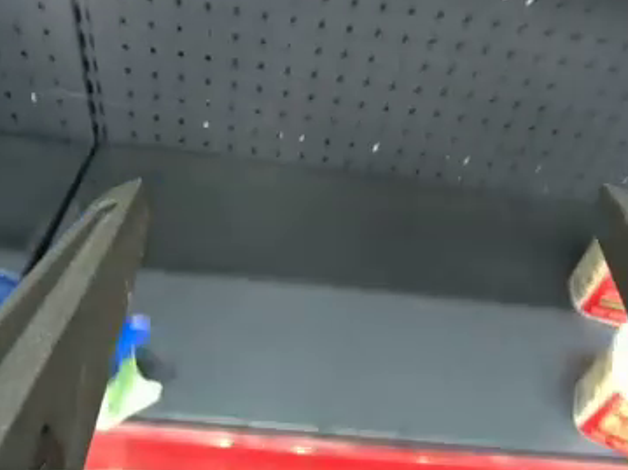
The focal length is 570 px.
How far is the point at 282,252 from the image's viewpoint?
0.48 meters

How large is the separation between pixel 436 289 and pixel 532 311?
0.280 feet

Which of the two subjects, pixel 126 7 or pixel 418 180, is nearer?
pixel 126 7

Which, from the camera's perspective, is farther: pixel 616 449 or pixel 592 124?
pixel 592 124

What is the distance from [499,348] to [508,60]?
244mm

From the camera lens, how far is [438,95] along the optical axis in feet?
1.66

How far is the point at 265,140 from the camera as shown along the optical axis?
0.54 m

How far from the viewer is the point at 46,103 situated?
0.51m

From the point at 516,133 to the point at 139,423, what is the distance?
1.336 feet

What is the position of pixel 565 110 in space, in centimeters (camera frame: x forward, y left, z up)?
(51.7, -23.2, 11.4)

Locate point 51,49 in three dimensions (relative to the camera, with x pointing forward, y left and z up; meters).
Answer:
(0.482, 0.219, 0.156)

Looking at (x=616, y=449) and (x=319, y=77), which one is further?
(x=319, y=77)

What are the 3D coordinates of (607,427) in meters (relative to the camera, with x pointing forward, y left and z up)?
(0.396, -0.207, -0.135)

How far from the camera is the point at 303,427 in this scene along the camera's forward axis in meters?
0.38

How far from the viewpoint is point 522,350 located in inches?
17.95

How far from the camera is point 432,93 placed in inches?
19.91

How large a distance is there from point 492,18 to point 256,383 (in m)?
0.34

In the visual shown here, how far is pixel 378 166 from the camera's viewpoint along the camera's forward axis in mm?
558

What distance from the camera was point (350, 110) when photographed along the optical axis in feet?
1.70

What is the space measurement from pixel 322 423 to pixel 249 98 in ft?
0.93

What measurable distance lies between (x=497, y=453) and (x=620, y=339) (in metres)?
0.12
